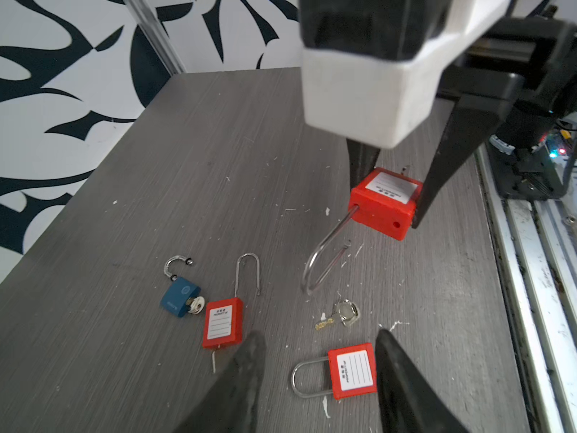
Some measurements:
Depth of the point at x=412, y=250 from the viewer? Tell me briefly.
The distance between the lens and the point at x=412, y=250 is 11.5 inches.
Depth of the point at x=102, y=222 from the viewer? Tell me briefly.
The distance between the lens and the point at x=102, y=222 is 18.2 inches.
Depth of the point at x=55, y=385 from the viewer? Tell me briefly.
The distance between the lens and the point at x=55, y=385 is 13.1 inches.
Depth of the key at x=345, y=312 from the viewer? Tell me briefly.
The distance between the lens and the key at x=345, y=312 is 10.9 inches.
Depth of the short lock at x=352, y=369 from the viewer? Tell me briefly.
The distance between the lens and the short lock at x=352, y=369 is 9.2 inches.
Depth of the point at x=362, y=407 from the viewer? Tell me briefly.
The distance between the lens and the point at x=362, y=407 is 9.2 inches.
